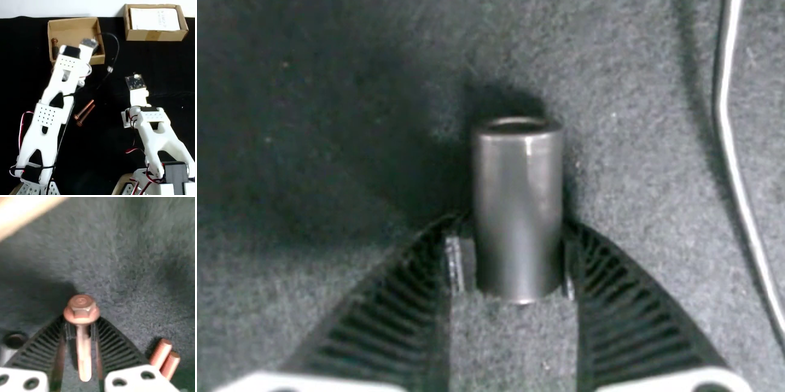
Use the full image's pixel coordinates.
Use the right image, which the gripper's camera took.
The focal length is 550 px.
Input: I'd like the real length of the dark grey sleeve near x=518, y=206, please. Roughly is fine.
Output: approx. 4 cm
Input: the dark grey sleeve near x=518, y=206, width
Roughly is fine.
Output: approx. 2 cm
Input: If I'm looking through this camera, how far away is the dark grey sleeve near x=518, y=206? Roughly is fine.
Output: approx. 11 cm
